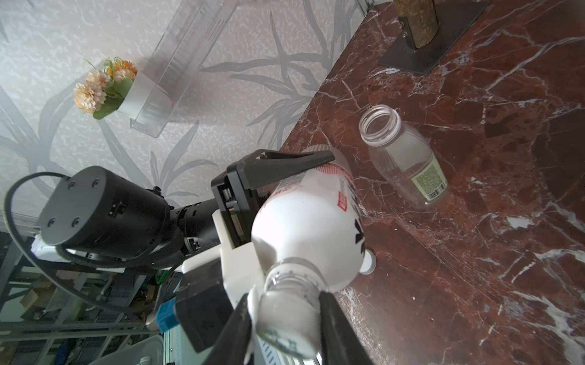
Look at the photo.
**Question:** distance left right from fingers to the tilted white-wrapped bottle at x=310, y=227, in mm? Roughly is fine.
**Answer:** 13 mm right

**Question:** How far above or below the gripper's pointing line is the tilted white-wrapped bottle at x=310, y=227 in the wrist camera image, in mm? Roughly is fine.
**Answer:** 16 mm up

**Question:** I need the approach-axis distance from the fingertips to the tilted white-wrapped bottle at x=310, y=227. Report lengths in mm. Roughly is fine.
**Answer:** About 30 mm

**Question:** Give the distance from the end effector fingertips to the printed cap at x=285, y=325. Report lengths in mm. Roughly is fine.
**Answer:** About 21 mm

